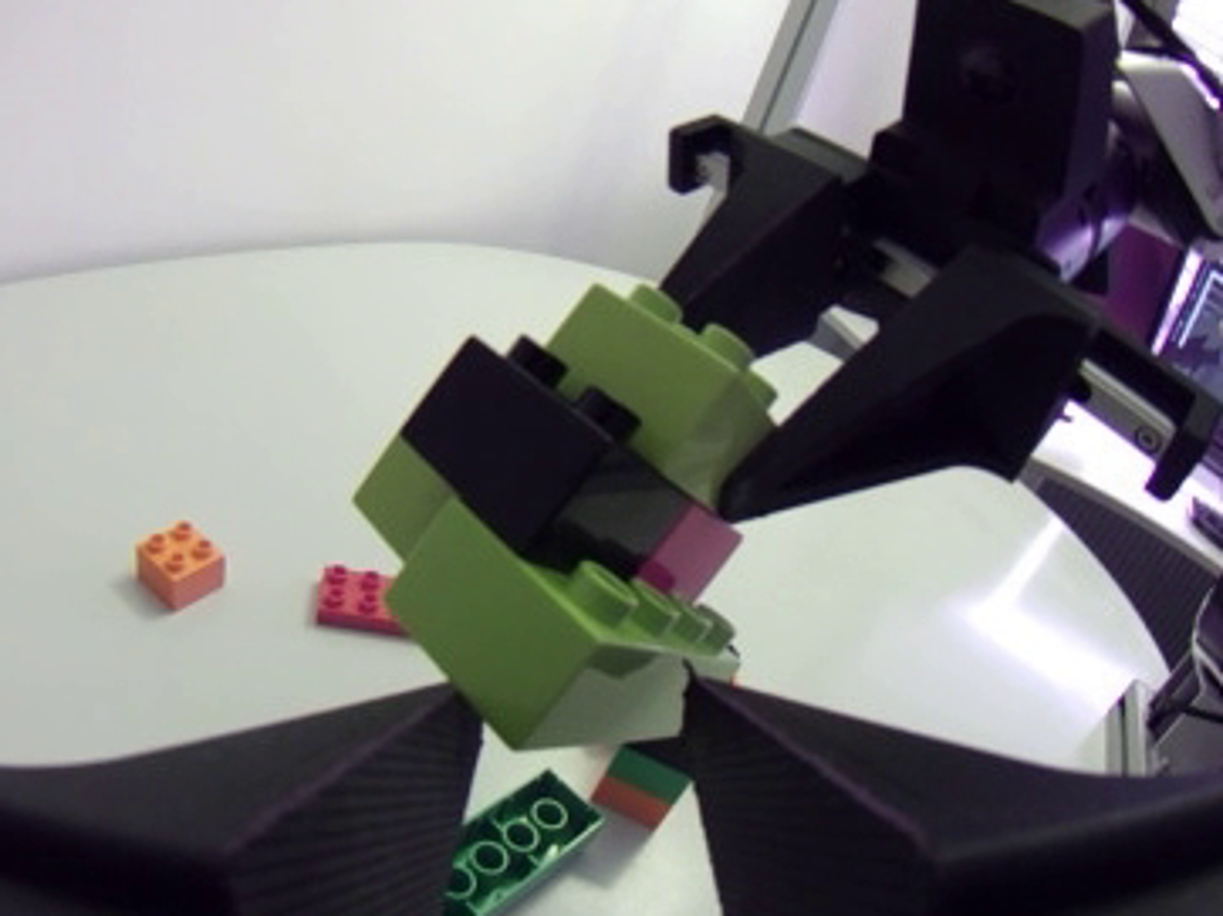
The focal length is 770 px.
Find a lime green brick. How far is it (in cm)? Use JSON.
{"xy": [670, 373], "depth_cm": 11.2}
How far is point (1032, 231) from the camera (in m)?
0.14
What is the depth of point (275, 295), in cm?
62.3
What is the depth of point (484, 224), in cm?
98.8
